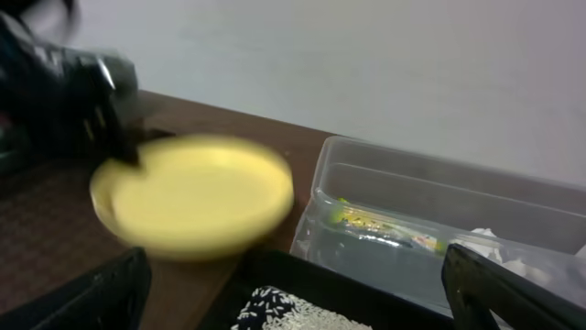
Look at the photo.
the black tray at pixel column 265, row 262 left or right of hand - left
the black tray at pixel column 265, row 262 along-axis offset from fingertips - 14.9 cm
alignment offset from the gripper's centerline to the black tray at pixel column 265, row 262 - 2.4 cm left; 13.5 cm down
